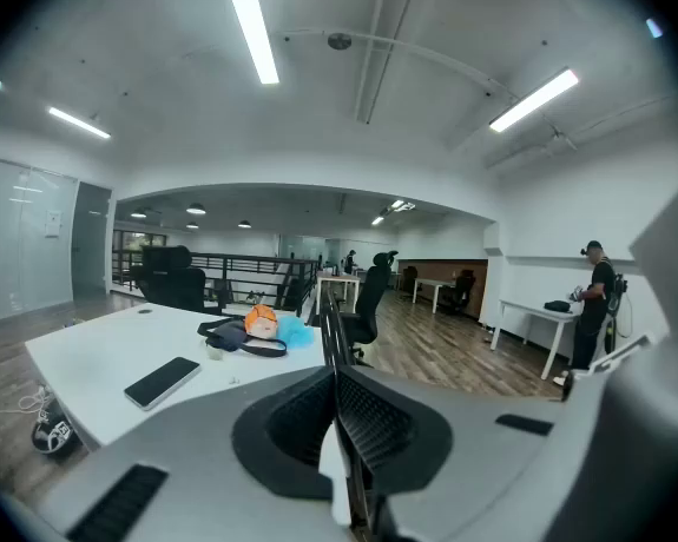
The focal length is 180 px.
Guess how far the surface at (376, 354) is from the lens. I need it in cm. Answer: 206.0
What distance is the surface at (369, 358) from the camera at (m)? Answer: 1.920
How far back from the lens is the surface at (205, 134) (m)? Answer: 2.557
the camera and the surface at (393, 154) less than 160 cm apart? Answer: no
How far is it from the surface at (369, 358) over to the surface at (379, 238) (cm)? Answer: 451.4
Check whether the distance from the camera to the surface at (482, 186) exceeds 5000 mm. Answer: no
